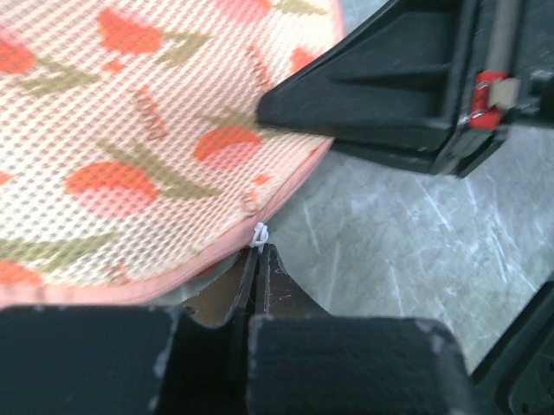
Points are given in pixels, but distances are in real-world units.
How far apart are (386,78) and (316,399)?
12.8 centimetres

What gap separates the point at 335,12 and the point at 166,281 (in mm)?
146

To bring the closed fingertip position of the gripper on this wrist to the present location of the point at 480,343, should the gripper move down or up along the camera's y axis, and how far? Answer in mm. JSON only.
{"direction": "down", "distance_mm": 71}

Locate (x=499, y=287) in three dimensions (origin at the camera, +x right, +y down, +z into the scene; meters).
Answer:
(0.160, 0.056, 0.240)

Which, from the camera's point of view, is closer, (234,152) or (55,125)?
(55,125)

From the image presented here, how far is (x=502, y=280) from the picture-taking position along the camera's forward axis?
0.24 m

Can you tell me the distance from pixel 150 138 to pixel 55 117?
32 millimetres

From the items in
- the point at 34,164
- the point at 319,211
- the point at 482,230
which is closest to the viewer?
the point at 34,164

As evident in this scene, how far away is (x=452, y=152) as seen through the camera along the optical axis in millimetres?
129

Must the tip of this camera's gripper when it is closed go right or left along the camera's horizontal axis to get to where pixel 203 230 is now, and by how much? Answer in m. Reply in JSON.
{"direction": "left", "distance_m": 0.023}

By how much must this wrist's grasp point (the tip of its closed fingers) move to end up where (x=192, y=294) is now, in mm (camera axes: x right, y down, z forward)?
(-34, 23, 14)

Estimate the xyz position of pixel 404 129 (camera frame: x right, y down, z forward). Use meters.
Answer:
(0.046, -0.029, 0.121)

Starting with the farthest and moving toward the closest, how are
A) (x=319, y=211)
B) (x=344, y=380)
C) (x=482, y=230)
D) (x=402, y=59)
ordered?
(x=482, y=230)
(x=319, y=211)
(x=402, y=59)
(x=344, y=380)

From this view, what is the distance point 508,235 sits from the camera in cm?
25.6

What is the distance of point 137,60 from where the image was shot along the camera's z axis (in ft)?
0.43

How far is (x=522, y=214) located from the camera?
26.8cm

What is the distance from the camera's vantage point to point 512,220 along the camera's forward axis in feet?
0.86

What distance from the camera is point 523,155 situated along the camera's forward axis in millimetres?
288

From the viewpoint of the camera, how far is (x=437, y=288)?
0.719 ft

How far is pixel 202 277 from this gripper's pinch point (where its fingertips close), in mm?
38

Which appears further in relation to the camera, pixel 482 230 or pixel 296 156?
pixel 482 230

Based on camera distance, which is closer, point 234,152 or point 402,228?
point 234,152

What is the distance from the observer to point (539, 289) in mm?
260

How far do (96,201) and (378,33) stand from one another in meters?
0.13

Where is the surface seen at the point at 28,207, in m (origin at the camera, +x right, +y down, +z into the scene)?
(-0.082, -0.001, 0.111)

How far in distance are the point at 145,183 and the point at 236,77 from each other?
61mm

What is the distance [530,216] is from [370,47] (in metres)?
0.23
